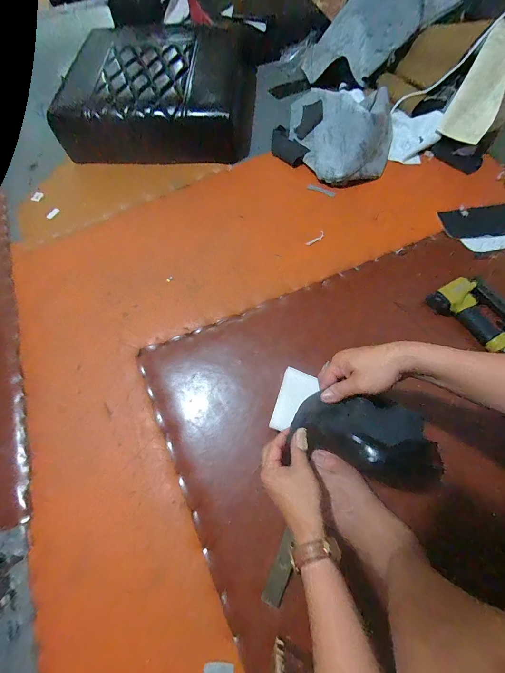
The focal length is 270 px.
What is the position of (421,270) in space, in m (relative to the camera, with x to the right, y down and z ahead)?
(0.413, -0.162, 0.660)

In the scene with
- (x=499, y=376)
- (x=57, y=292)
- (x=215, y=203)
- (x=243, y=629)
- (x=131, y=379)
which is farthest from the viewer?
(x=215, y=203)

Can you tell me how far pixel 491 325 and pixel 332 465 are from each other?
468 mm

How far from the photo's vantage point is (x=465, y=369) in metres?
0.32

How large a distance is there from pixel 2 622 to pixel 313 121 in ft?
4.25

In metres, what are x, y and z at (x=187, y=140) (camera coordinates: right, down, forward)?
(-0.190, -0.573, 0.790)

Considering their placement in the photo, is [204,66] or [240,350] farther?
[204,66]

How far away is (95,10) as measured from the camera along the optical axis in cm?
120.9

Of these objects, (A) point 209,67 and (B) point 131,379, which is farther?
(A) point 209,67

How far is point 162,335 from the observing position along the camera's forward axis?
2.052 feet

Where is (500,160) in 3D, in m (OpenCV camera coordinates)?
(0.741, -0.525, 0.806)

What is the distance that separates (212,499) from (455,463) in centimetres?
45.8

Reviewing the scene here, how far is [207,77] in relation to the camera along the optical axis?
768mm

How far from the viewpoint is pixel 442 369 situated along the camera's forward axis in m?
0.33

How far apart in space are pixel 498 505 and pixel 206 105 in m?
1.11

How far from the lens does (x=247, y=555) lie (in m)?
0.45

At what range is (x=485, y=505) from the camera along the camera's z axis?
0.49 metres

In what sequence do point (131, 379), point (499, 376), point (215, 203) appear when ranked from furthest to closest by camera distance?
point (215, 203)
point (131, 379)
point (499, 376)

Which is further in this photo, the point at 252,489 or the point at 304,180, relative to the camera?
the point at 304,180

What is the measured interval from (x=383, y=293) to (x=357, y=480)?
1.375 ft

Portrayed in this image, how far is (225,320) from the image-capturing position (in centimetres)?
63.1

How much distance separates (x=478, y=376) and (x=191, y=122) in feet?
2.91

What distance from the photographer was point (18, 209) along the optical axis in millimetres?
801
